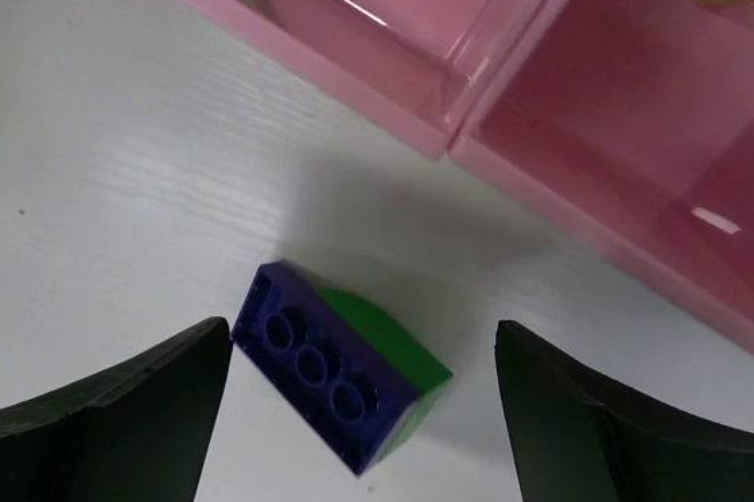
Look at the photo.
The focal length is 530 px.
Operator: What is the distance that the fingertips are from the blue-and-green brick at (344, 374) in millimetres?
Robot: The blue-and-green brick at (344, 374) is 15 mm away.
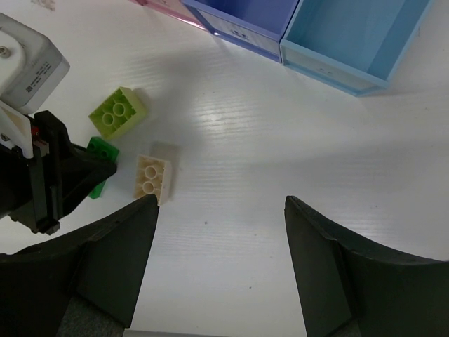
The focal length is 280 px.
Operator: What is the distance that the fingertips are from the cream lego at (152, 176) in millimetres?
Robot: The cream lego at (152, 176) is 144 mm away.
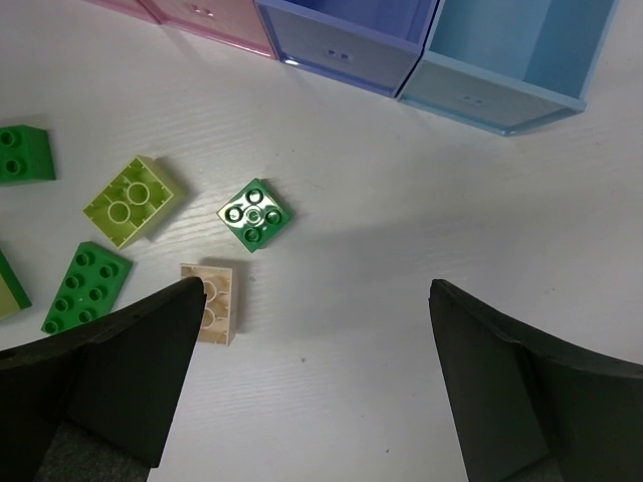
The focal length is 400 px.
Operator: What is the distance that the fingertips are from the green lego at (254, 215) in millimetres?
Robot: The green lego at (254, 215) is 94 mm away.
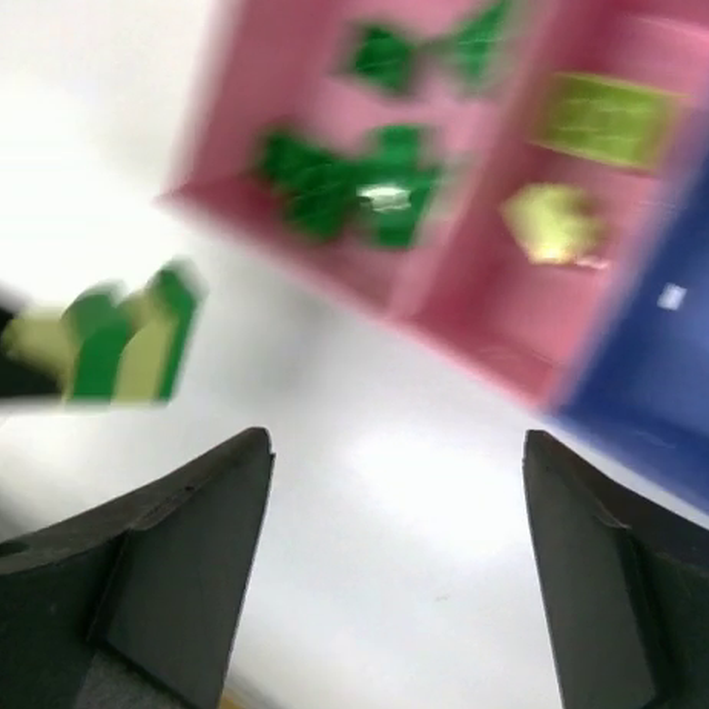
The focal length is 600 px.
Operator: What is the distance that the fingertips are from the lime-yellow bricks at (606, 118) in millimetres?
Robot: The lime-yellow bricks at (606, 118) is 188 mm away.
